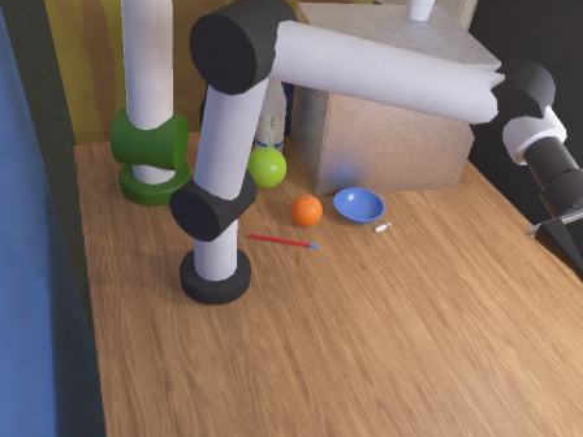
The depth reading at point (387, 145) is 103.8 cm.
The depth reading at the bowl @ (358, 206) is 107.5 cm.
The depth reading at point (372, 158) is 105.2 cm.
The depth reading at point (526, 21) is 114.2 cm.
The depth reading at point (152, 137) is 95.5 cm.
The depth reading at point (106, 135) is 155.3 cm.
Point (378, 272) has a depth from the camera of 94.4 cm.
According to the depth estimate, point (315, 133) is 105.1 cm from the camera.
